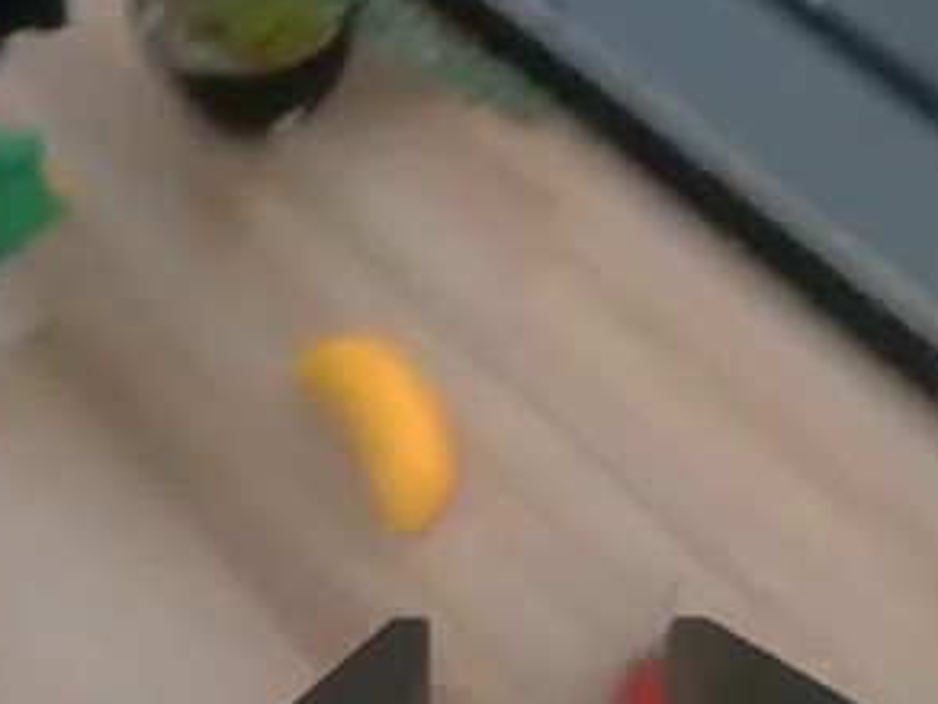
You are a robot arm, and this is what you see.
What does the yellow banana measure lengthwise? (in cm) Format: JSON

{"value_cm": 8.4}

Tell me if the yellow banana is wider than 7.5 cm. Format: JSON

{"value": false}

